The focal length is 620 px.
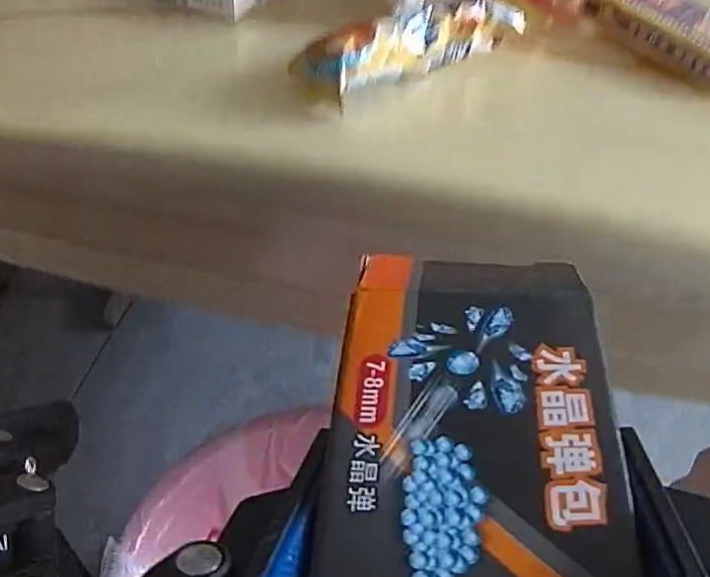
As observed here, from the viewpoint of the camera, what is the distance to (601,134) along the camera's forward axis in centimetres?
21.8

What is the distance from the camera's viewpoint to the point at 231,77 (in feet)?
0.821

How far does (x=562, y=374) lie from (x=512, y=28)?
0.621 feet

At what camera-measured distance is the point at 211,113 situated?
23.2cm

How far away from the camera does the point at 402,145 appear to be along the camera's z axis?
0.698 ft

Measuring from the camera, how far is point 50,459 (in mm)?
151

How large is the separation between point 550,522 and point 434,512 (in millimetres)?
18

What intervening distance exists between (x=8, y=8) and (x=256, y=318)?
290 mm

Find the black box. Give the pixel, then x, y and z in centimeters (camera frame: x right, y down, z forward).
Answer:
(472,464), at (1.8, 2.8, 9.3)

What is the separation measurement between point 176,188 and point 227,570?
174 millimetres

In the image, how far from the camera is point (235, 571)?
79mm

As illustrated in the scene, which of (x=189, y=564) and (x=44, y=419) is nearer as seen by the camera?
(x=189, y=564)

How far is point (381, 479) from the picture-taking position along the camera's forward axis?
9.4cm

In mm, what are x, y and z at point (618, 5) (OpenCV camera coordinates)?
(122, -139, 254)

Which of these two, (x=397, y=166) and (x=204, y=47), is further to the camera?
(x=204, y=47)

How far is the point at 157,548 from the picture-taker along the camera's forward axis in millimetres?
323

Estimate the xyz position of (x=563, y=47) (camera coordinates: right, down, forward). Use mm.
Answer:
(97, -118, 268)

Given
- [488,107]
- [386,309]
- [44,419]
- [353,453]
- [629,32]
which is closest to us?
[353,453]
